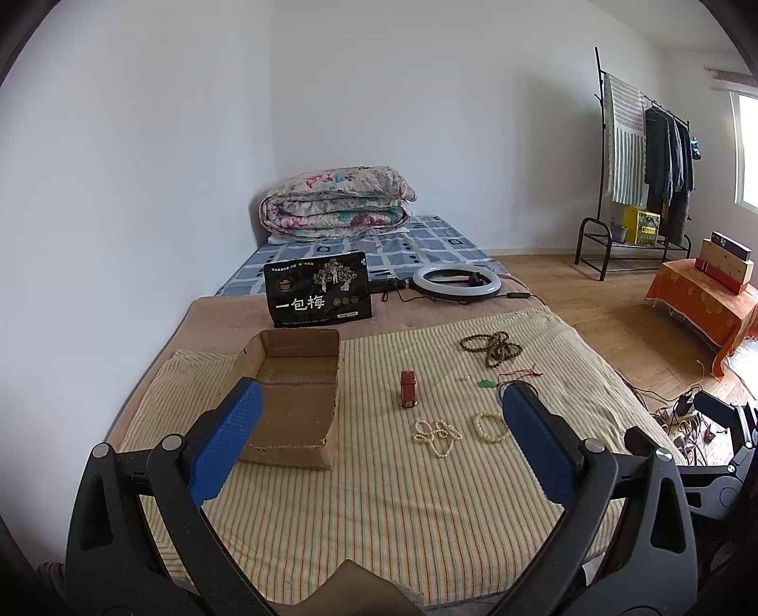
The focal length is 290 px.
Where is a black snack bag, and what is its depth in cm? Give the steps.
Position in the image: (322, 289)
Edge pixels: (266, 298), (368, 285)
Size in the image = sqrt((368 - 266)^2 + (298 - 285)^2) = 103 px
Real size: about 23.3 cm
Distance from the camera = focal length * real size / size in the image = 290 * 23.3 / 103 = 65.6 cm
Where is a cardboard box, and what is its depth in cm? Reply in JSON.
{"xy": [293, 364], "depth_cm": 52.3}
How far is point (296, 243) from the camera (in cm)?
133.9
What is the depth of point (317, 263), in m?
0.637
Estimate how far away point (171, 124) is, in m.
0.549
